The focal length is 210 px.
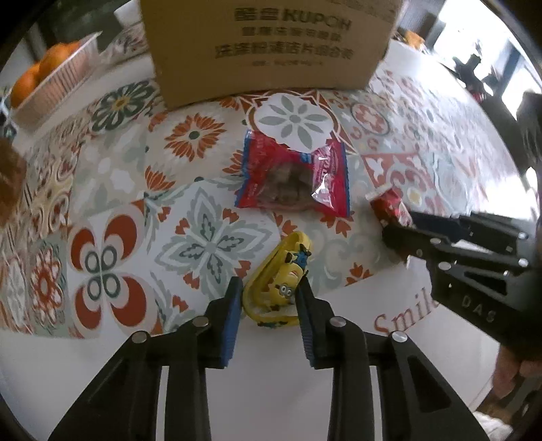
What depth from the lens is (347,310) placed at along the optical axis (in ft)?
0.424

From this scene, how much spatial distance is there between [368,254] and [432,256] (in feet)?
0.185

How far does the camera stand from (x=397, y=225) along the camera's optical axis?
0.423 ft

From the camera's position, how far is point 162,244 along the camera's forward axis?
0.130 m

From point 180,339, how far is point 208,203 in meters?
0.097

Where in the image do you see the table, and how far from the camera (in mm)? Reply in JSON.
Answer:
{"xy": [276, 390], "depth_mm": 109}

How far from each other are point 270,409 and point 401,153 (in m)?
0.260

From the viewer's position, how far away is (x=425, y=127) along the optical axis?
0.673 feet

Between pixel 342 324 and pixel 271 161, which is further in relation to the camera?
pixel 271 161

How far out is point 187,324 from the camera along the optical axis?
0.248 ft

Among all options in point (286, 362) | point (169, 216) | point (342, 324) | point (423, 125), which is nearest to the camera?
point (342, 324)

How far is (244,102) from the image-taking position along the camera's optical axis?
0.175 meters

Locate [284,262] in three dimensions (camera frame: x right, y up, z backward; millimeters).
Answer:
(9, -17, -112)

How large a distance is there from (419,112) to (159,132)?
0.345 meters

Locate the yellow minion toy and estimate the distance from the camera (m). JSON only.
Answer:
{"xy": [281, 285], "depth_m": 0.104}

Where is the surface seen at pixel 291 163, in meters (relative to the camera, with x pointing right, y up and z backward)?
(0.014, 0.042, -0.125)

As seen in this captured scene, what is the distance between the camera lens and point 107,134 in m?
0.154

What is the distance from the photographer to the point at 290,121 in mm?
172

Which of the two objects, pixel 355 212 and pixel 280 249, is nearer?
pixel 280 249
